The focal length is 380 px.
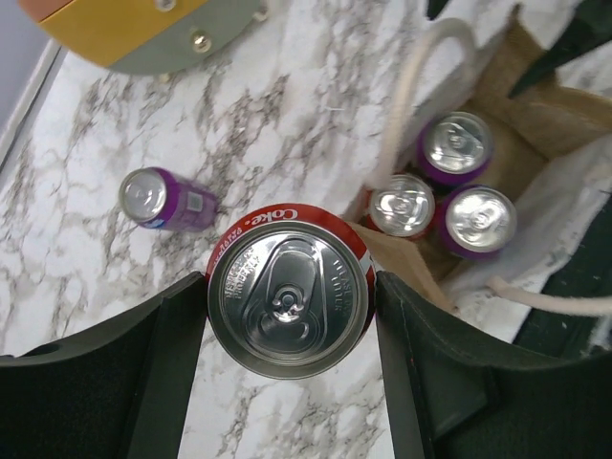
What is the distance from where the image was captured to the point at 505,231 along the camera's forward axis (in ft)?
1.00

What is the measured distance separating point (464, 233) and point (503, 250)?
62 mm

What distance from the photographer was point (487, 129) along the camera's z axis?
1.026ft

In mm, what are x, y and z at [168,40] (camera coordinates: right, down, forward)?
(-159, -219, 419)

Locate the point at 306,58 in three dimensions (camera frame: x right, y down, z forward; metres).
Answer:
(-0.004, -0.220, 0.468)

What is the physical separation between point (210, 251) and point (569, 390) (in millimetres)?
465

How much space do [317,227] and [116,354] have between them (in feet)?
0.24

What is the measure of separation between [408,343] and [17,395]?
80 mm

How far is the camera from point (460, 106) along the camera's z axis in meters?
0.40

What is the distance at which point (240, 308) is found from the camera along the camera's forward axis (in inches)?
4.97

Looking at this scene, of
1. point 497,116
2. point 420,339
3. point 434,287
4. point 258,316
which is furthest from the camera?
point 497,116

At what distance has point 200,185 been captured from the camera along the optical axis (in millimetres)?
488

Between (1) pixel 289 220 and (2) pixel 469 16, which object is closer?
(1) pixel 289 220

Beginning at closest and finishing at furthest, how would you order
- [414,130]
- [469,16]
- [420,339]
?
[420,339] < [414,130] < [469,16]

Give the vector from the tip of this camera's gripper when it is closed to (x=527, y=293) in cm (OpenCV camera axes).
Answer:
(15.3, 2.1, 9.9)

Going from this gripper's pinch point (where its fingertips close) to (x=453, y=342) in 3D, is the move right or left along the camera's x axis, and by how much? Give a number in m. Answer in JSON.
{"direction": "right", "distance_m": 0.038}

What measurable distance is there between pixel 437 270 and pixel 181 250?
12.59 inches

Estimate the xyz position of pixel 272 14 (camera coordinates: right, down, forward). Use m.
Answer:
(-0.048, -0.284, 0.480)

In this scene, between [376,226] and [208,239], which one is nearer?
[376,226]

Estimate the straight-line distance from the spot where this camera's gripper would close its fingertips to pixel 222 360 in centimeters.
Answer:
36.6

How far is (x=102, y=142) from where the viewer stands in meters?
0.52

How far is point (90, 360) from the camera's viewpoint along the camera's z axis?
0.07 m

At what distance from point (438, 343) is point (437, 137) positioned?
0.912 feet

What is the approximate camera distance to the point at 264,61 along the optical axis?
47.9 centimetres

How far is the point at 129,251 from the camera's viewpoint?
50.5 centimetres

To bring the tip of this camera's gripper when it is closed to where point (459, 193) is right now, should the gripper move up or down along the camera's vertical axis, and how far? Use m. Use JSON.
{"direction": "up", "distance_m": 0.053}
